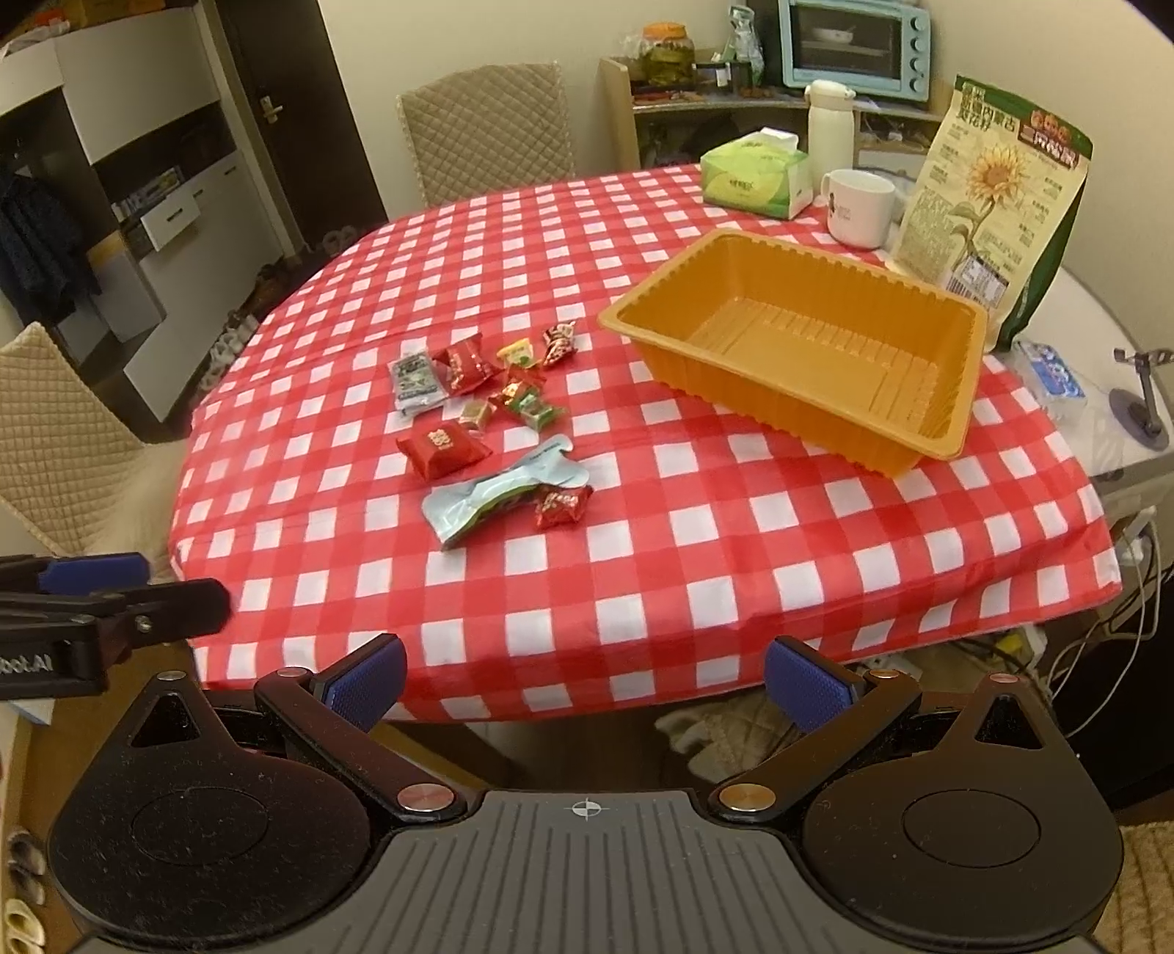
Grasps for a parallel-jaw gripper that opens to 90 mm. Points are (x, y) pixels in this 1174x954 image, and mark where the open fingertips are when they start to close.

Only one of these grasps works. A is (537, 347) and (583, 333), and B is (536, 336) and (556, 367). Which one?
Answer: A

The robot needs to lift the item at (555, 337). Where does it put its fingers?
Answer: [[536, 334], [583, 362]]

